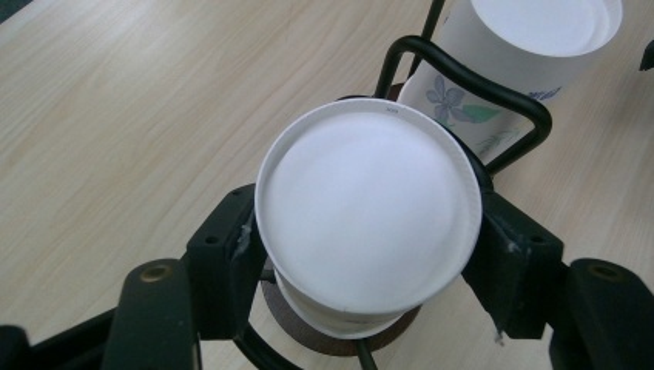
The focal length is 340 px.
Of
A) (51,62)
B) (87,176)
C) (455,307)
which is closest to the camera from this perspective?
(455,307)

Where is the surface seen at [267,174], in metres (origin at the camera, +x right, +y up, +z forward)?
(-0.014, 0.002, 0.083)

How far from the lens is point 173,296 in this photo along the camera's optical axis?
59 mm

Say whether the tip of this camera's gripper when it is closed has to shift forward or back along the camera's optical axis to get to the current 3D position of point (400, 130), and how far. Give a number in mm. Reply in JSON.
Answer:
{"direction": "back", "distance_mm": 27}

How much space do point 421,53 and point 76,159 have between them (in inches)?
9.95

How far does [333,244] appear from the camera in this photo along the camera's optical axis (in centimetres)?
7.7

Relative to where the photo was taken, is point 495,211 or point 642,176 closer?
point 495,211

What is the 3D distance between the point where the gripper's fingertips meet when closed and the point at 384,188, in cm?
3.2

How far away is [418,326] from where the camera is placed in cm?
21.1

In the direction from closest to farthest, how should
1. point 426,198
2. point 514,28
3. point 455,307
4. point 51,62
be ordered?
point 426,198, point 514,28, point 455,307, point 51,62

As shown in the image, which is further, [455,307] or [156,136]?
[156,136]

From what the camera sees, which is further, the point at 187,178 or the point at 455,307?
the point at 187,178

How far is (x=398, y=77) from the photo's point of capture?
0.893 feet

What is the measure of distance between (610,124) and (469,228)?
0.274 meters

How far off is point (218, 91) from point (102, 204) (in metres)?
0.118

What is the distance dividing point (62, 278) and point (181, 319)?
22.4 cm

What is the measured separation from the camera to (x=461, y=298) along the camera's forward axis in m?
0.217

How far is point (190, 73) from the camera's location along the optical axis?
27.1cm

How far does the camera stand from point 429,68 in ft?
0.492

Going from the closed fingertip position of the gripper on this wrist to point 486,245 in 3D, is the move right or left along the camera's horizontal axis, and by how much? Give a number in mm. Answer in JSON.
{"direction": "right", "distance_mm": 29}

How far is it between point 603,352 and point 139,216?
0.820ft

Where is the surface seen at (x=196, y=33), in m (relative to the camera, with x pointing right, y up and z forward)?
(-0.111, 0.130, 0.285)

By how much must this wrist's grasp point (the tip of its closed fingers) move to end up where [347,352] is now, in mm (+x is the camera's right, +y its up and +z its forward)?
(3, -95, 88)

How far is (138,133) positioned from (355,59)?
182 mm

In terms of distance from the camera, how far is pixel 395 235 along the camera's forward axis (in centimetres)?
7.7

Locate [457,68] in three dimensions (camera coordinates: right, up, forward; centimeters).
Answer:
(4.7, 4.1, 11.9)

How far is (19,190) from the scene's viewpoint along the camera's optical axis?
0.236 meters
